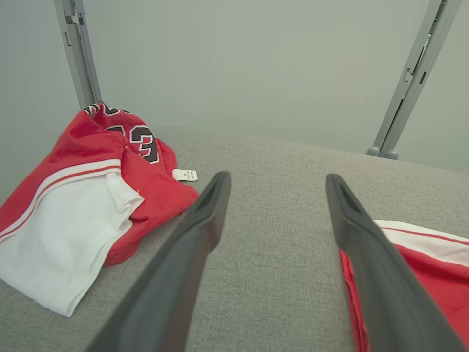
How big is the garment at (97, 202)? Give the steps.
Real size ≈ 22.0 cm
Endpoints: (23, 292), (153, 136)
Size in the image = √((153 - 23)² + (292 - 136)²) = 203 px
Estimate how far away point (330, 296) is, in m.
0.213
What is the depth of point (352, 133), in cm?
80.0
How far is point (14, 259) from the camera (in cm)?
19.8
